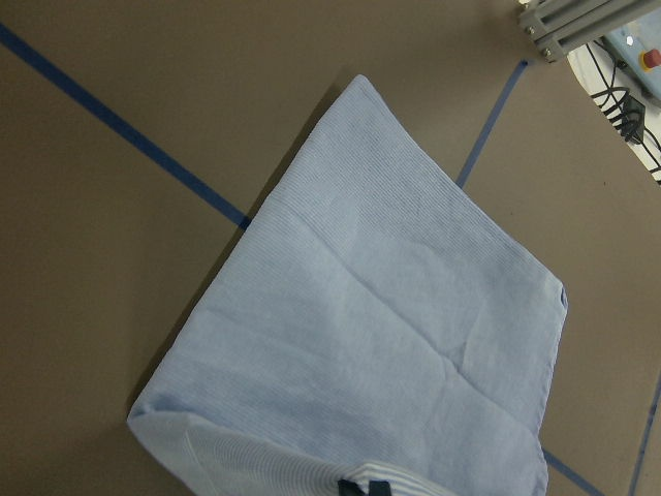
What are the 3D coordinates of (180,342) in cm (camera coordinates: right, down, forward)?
(-10.2, 6.2, 32.7)

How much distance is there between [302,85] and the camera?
1.302ft

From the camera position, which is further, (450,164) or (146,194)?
(450,164)

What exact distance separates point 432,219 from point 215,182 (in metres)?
0.203

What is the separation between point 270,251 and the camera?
0.364m

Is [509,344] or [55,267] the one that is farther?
[509,344]

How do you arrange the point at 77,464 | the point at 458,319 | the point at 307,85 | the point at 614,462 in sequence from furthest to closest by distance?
the point at 614,462 → the point at 458,319 → the point at 307,85 → the point at 77,464

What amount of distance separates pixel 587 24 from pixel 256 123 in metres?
0.363

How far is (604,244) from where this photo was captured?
0.578 metres

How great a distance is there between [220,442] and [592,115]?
1.883ft

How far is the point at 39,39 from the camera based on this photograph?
0.307m

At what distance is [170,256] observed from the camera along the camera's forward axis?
0.334 meters

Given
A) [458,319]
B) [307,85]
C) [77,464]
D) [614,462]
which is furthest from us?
[614,462]

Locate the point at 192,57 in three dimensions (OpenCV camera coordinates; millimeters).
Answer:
(-102, -143, 355)

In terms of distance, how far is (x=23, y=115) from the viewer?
29.9cm

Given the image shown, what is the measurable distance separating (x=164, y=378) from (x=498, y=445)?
316 mm

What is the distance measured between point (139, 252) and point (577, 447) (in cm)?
49.1

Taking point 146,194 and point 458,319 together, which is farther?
point 458,319

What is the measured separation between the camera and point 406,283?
0.426m

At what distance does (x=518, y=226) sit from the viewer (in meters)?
0.506

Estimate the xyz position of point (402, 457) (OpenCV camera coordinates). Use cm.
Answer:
(6.0, 17.5, 40.7)

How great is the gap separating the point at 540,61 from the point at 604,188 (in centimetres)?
17.5

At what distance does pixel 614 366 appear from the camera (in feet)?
1.853
